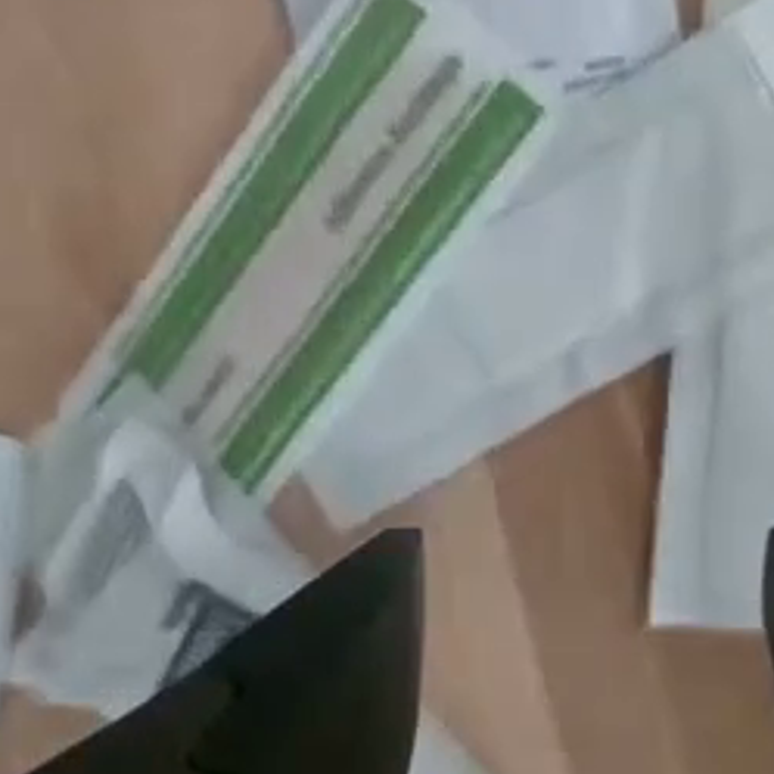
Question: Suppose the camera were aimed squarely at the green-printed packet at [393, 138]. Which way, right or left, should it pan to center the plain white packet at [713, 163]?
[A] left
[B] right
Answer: B

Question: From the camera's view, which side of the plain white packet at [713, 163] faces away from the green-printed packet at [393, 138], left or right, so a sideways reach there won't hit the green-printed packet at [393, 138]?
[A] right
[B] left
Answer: A

